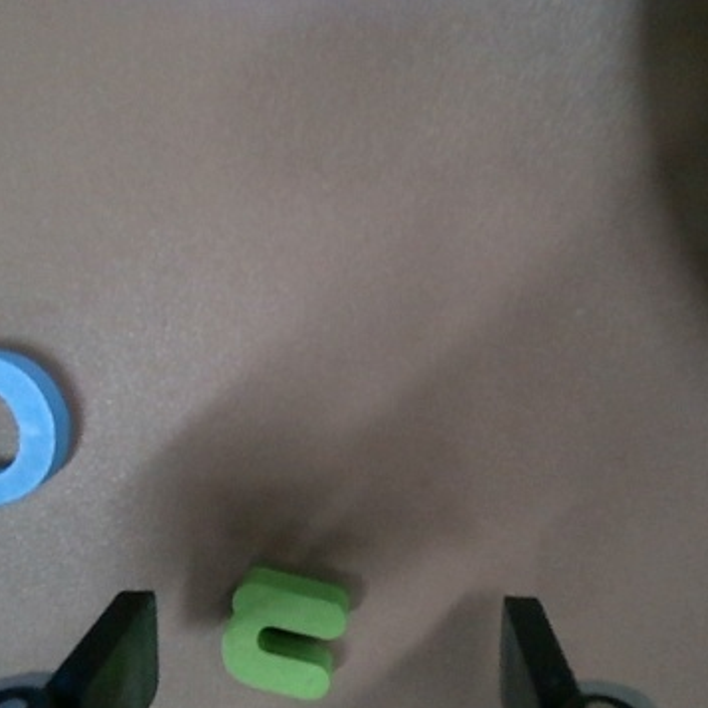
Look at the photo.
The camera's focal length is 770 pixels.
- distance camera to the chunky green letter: 161 mm.
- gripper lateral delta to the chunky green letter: 9 mm to the left.
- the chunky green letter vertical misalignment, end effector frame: 6 mm up.
